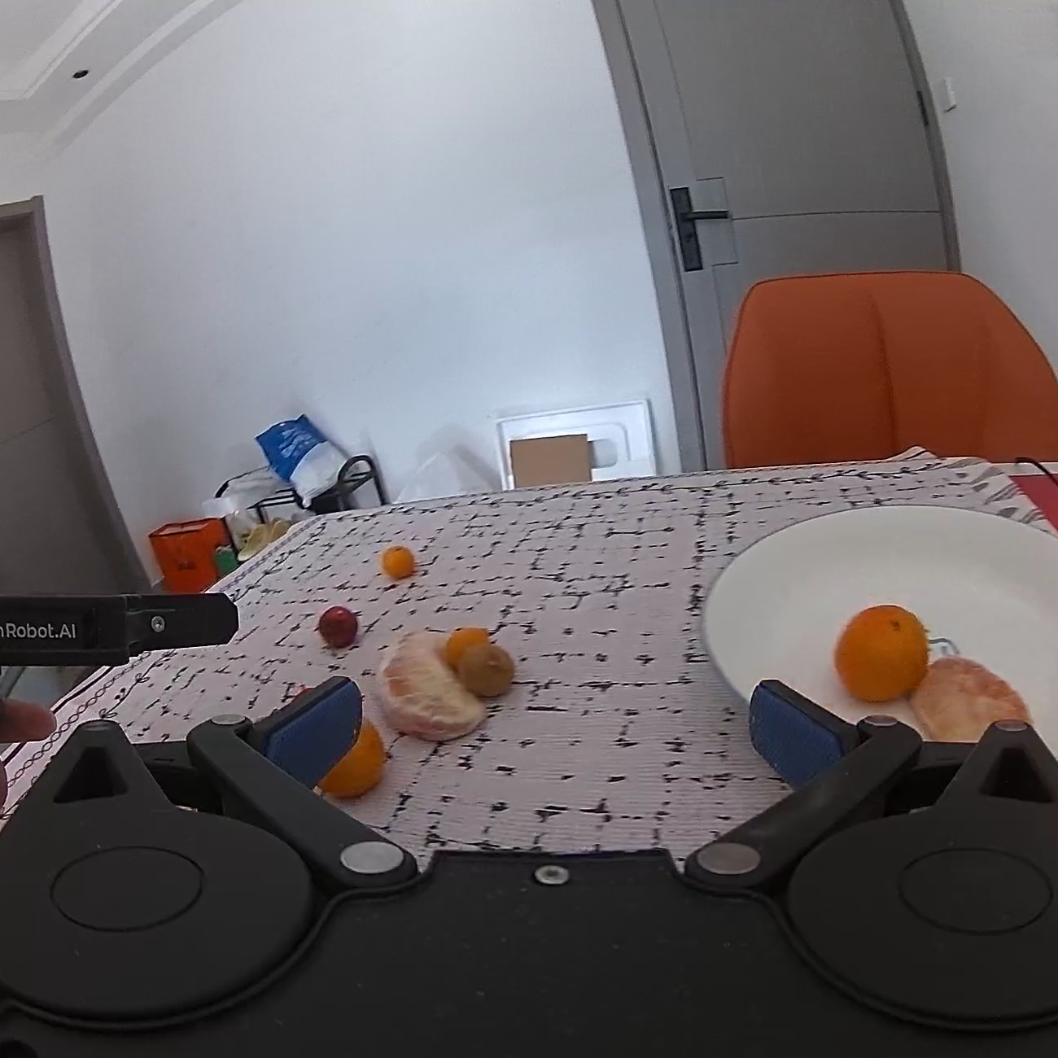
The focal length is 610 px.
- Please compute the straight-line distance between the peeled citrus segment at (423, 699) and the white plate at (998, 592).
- 11.5 inches
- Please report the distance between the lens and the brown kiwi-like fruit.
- 11.4 inches
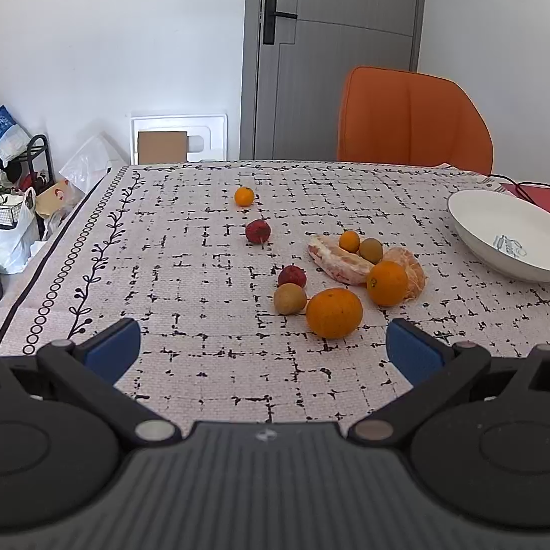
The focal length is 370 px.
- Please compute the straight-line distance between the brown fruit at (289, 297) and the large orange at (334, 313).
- 1.7 inches
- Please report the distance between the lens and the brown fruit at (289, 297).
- 11.8 inches
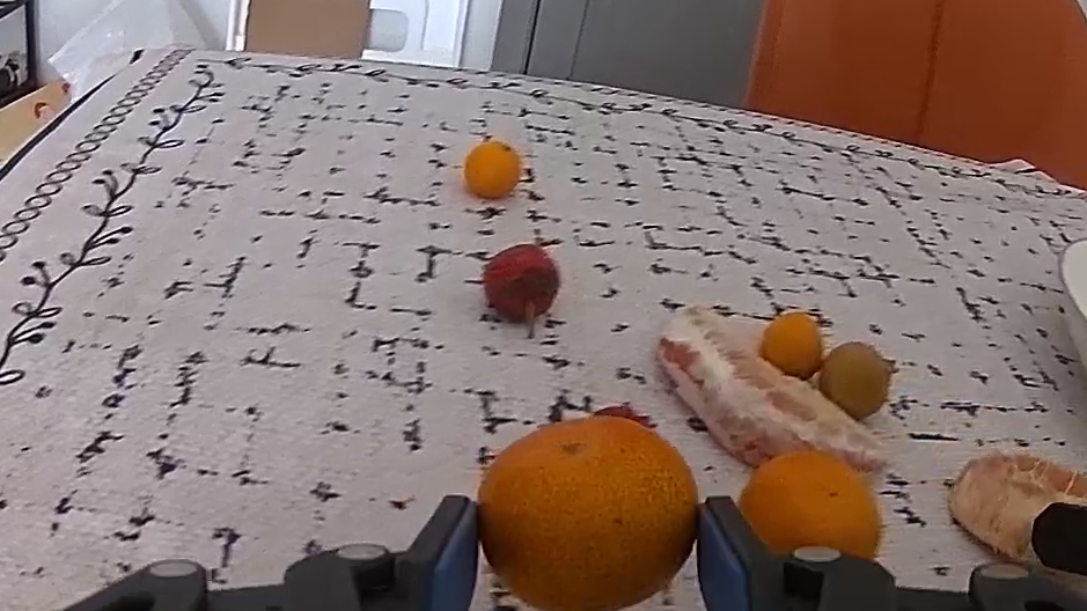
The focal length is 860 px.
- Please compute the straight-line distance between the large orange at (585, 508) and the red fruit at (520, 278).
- 5.8 inches
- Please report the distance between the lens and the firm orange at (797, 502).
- 8.0 inches
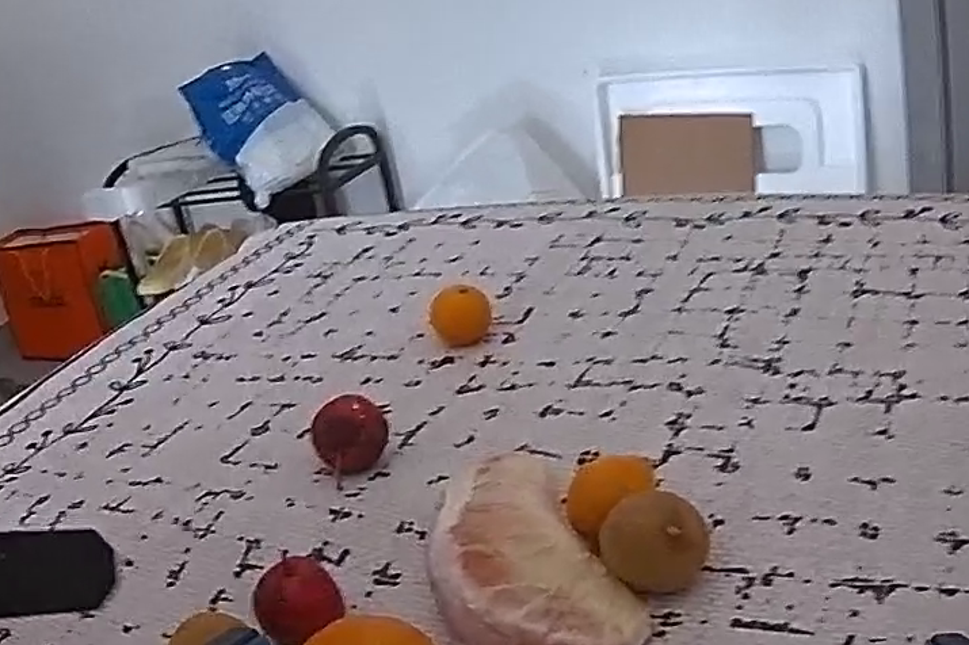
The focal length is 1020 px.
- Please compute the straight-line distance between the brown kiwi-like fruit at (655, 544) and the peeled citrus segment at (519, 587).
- 1.4 inches
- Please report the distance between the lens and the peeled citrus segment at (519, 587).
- 9.6 inches
